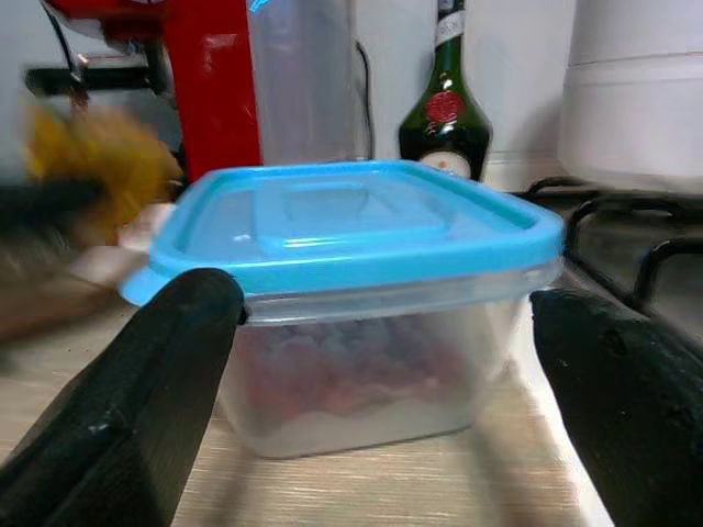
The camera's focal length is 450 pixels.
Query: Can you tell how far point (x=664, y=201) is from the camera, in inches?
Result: Around 13.4 inches
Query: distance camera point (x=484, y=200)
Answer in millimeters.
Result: Around 171 millimeters
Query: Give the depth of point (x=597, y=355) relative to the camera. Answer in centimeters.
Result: Around 7.7 centimeters
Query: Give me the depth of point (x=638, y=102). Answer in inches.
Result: Around 12.5 inches
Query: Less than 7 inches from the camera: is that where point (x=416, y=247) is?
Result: Yes
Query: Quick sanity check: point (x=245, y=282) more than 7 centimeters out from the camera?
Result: Yes
